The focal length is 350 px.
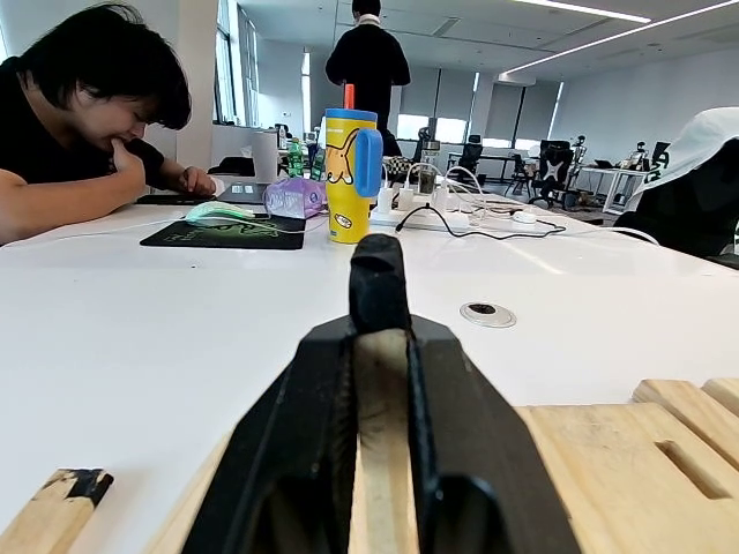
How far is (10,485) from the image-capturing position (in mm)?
153

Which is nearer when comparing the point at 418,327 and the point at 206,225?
the point at 418,327

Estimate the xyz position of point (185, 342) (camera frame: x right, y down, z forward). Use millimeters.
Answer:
(-146, 31, 267)

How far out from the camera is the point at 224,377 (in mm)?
232

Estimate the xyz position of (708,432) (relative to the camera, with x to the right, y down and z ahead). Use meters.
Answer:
(0.173, 0.068, 0.180)

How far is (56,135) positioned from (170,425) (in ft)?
2.602

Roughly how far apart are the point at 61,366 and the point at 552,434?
11.88 inches

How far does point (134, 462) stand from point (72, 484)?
2.8 cm

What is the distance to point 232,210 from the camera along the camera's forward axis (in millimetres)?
623

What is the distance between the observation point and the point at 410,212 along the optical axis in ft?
2.410

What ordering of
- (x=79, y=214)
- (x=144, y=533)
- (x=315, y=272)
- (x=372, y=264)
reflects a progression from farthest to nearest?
(x=79, y=214) → (x=315, y=272) → (x=144, y=533) → (x=372, y=264)

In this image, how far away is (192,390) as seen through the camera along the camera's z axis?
220 mm

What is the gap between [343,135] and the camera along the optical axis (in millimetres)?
501

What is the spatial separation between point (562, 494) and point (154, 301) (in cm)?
34.3

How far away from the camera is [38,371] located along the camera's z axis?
0.225m

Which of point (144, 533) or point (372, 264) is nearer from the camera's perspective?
point (372, 264)

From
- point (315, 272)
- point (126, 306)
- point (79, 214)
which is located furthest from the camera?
point (79, 214)

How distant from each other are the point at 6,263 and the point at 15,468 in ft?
1.122

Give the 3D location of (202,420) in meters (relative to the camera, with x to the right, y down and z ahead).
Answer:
(-0.098, 0.067, 0.198)

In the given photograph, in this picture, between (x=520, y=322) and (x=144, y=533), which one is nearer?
(x=144, y=533)

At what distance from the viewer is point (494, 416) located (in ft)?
0.202

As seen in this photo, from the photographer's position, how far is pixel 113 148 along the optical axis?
69.4 cm

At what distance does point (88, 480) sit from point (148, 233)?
0.459 meters
